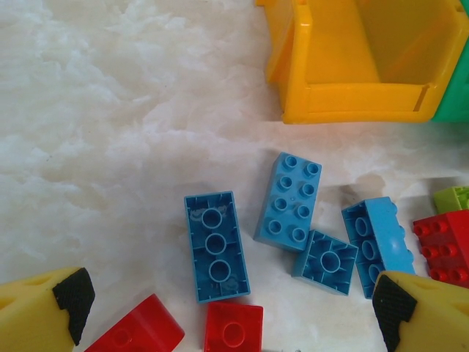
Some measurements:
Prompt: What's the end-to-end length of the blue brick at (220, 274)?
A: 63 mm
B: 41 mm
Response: A

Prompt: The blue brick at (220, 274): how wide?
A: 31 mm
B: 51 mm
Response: A

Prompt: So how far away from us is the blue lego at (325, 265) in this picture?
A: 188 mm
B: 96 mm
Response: A

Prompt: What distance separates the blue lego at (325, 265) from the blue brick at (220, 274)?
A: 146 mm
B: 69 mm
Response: B

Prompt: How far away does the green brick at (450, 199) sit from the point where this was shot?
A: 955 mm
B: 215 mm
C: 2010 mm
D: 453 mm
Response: B

